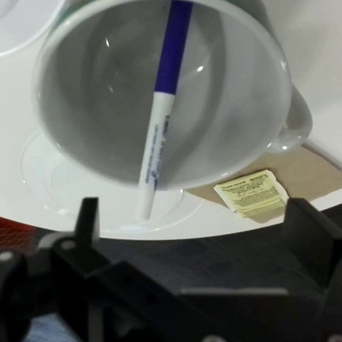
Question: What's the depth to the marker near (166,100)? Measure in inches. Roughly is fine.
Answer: 7 inches.

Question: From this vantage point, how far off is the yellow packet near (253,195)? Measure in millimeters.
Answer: 357 millimeters.

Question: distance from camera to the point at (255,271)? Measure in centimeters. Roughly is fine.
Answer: 201 centimeters.

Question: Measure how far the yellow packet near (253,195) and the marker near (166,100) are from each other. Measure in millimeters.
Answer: 195 millimeters.

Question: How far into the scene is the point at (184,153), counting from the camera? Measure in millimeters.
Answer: 225 millimeters.

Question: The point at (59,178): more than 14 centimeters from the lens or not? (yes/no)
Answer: Yes.

